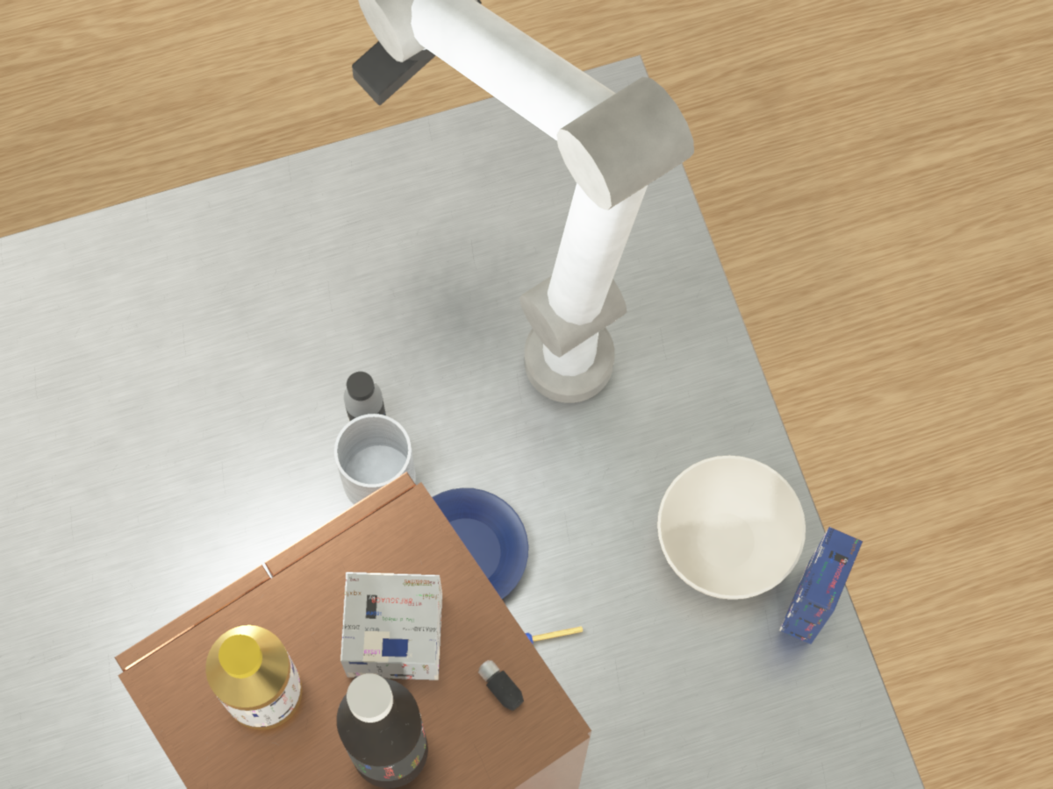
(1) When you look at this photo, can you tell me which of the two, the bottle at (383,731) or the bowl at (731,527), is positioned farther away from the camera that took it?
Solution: The bowl.
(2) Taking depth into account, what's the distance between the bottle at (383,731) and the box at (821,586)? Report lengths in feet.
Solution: 2.6 ft.
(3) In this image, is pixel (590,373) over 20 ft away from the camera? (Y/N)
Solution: N.
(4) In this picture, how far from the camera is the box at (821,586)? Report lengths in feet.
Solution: 6.6 ft.
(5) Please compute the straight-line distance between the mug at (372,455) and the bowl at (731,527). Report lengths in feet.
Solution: 1.4 ft.
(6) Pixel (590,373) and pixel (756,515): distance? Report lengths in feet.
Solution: 0.8 ft.
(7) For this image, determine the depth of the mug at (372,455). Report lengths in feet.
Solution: 7.3 ft.
